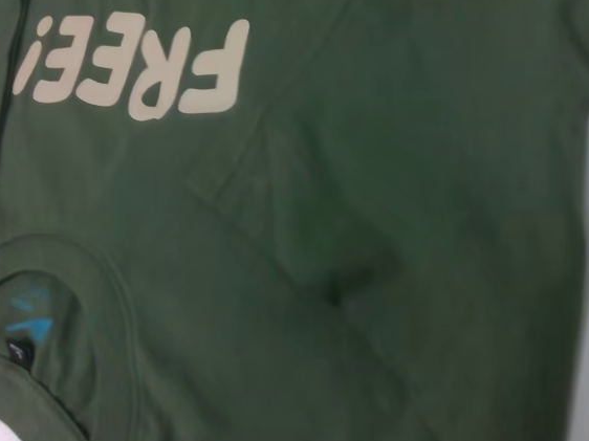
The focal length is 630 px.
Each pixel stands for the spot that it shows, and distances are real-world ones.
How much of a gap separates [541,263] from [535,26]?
8.5 centimetres

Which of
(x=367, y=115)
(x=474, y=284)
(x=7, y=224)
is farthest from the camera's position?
(x=7, y=224)

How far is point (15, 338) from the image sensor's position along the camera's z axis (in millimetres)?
328

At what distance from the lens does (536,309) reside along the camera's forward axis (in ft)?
0.665

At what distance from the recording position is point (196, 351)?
0.871 ft

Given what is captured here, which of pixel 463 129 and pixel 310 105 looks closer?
pixel 463 129

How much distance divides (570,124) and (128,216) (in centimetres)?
19.9

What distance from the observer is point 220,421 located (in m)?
0.252

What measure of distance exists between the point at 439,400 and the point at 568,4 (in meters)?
0.143

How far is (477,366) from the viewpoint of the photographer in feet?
0.677

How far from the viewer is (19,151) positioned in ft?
1.212

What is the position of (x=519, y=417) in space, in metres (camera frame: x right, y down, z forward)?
(0.070, 0.062, 0.198)

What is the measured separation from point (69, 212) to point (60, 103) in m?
0.071

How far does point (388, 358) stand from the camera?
22.5cm

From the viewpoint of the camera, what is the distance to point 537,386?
19.9cm

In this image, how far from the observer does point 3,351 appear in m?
0.330

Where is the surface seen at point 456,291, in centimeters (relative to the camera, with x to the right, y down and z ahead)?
(5.5, 2.4, 21.5)

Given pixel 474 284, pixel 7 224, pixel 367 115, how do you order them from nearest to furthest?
1. pixel 474 284
2. pixel 367 115
3. pixel 7 224

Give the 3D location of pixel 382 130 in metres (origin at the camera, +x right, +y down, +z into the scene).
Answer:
(0.034, -0.035, 0.245)

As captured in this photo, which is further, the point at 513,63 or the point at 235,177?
the point at 235,177

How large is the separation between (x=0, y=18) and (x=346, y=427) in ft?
1.136

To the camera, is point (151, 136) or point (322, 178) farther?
point (151, 136)

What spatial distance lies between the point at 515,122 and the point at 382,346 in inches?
3.59
